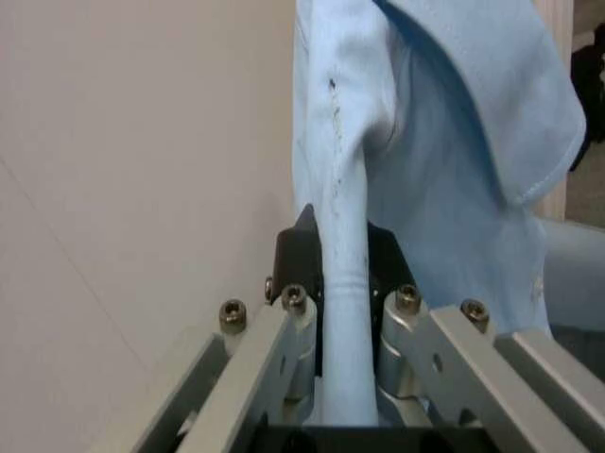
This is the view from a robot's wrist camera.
Input: As seen in the photo, which lies farther from the camera: the point at (29,365) or the point at (138,73)?
Output: The point at (138,73)
Input: If I'm looking through this camera, how far away is the point at (356,75)? Answer in centimeters.
Output: 12.6cm
Input: If I'm looking through this camera, how far away is the point at (98,105)? Answer in centimeters.
Output: 41.2cm
